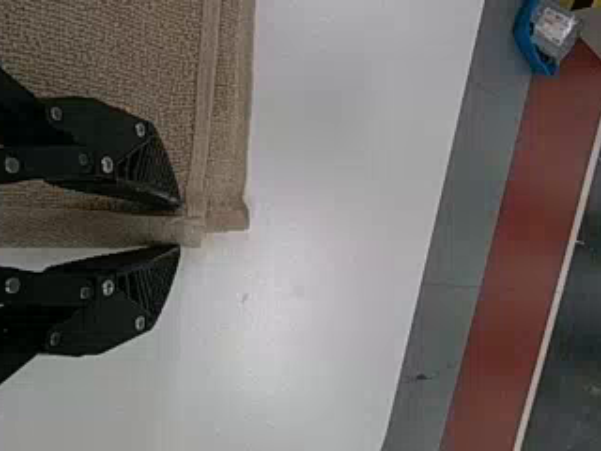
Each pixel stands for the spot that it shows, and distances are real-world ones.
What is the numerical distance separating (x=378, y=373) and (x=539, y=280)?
229.2 centimetres

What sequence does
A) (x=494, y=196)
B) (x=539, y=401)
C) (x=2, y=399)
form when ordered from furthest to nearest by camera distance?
1. (x=539, y=401)
2. (x=494, y=196)
3. (x=2, y=399)

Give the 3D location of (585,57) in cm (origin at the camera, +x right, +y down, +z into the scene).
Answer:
(148.2, -87.6, 203.9)

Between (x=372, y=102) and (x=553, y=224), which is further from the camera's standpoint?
(x=553, y=224)

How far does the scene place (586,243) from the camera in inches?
98.24

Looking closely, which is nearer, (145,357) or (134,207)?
(134,207)

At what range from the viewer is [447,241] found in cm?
166.2

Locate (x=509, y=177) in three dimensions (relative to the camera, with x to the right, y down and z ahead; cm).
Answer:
(97.2, -22.2, 184.4)

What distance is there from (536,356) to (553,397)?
53.0 cm

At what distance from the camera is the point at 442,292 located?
1.704 meters

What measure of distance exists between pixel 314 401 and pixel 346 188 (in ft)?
0.499

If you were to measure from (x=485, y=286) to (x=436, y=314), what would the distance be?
1.170ft

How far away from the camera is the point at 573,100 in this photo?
6.756 feet

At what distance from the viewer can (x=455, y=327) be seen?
1816mm

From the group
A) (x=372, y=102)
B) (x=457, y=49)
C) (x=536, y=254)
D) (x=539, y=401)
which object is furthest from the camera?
(x=539, y=401)

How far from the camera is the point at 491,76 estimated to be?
63.95 inches

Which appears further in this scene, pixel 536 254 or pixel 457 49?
pixel 536 254

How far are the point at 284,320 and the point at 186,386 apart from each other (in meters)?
0.069

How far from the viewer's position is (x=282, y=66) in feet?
0.753

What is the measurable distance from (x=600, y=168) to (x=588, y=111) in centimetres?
42.8

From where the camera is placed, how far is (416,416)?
1769mm

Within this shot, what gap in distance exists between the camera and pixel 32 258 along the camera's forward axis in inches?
7.14

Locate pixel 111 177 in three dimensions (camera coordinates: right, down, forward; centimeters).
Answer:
(-6.8, -1.7, 14.9)
